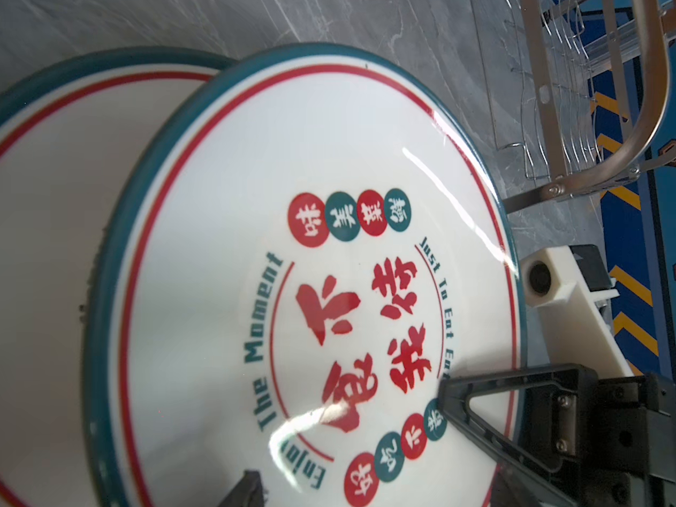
As shown by the wrist cam, the gripper reaches the like plate seen at (x=6, y=305) in aim by moving up.
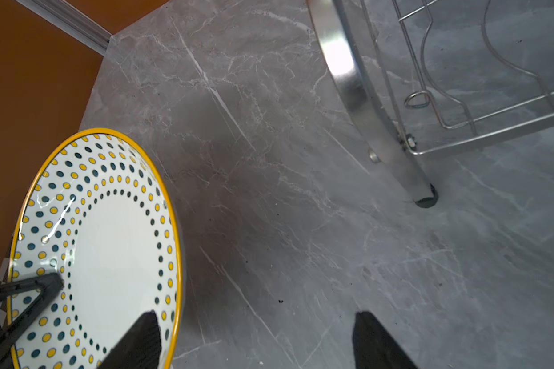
As shown by the wrist cam, the gripper reaches the steel dish rack seen at (x=338, y=50) in aim by moving up.
